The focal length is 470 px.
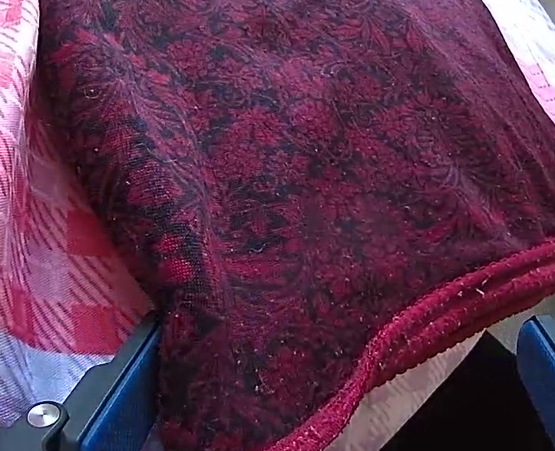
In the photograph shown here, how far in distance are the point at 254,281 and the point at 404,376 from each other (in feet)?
0.301

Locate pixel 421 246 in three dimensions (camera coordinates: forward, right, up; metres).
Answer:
(0.174, 0.055, -0.009)

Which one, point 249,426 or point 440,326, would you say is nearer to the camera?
point 249,426

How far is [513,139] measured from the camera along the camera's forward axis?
262 mm

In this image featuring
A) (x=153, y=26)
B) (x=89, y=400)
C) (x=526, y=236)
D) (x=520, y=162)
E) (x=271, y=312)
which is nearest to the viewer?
(x=89, y=400)

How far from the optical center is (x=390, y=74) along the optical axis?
221mm

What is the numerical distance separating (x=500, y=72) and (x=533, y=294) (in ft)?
0.646

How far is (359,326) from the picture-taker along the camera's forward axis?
14.0 centimetres

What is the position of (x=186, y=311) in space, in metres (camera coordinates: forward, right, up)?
(0.107, -0.021, -0.020)

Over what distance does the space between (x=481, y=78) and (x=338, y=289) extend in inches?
8.94

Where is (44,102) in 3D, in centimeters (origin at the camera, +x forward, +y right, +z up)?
(13.0, -7.3, 3.6)

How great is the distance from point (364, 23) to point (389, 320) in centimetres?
15.9

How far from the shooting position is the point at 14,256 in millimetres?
99

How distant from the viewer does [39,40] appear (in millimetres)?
119

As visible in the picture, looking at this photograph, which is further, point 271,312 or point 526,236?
point 526,236

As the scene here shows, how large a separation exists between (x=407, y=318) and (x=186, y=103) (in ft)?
0.325

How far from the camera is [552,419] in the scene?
82mm

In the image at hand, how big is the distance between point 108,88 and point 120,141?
0.055ft

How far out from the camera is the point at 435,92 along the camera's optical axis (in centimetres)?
23.5

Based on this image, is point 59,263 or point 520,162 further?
point 520,162

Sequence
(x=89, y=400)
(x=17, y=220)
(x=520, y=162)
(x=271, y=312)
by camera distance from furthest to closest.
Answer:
1. (x=520, y=162)
2. (x=271, y=312)
3. (x=17, y=220)
4. (x=89, y=400)

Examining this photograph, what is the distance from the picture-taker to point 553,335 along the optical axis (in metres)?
0.093

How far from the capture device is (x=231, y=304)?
0.387 ft
